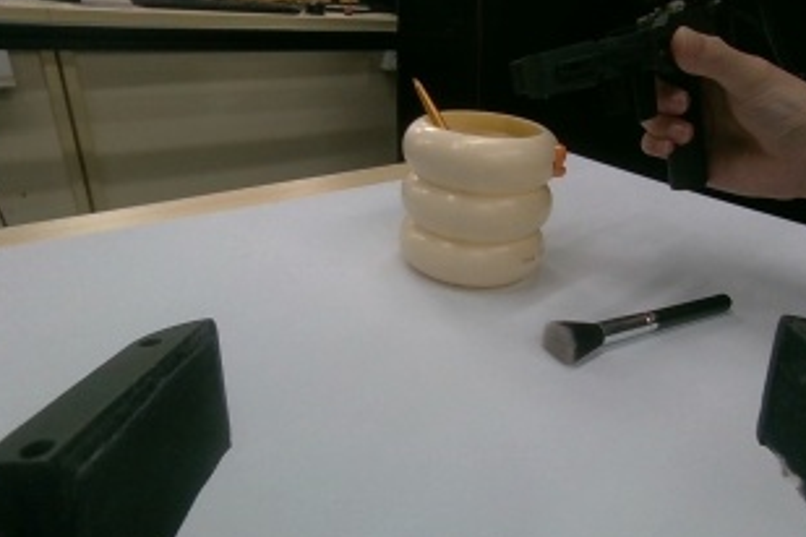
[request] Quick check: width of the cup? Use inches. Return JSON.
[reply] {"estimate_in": 3.8}
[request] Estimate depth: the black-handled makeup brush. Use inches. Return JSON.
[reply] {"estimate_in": 12.1}
